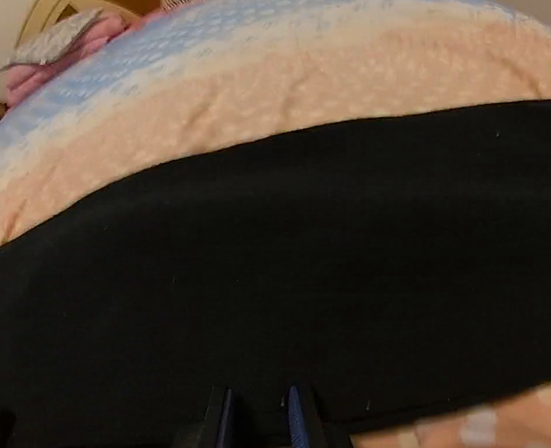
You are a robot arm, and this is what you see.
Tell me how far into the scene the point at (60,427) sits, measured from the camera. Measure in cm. 11.6 cm
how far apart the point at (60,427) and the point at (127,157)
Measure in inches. 7.7 in
